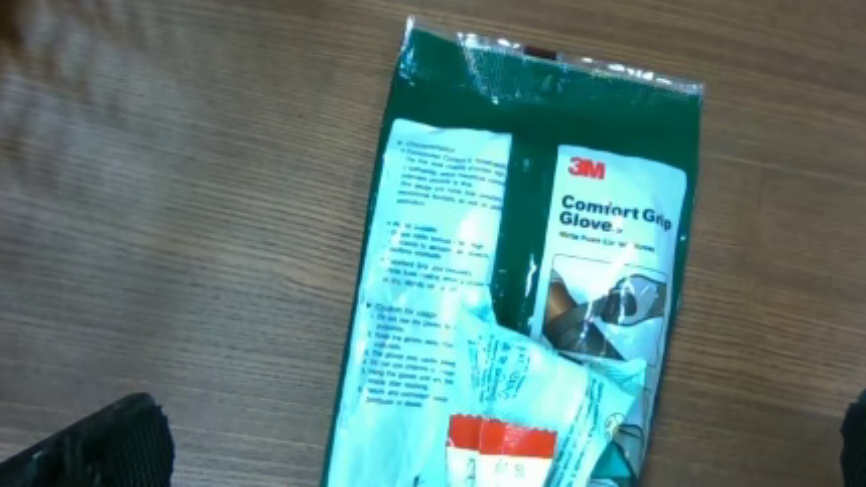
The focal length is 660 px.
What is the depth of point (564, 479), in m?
0.223
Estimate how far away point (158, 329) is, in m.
0.257
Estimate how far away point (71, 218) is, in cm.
26.0
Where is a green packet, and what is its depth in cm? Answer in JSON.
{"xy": [530, 210], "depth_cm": 27.0}
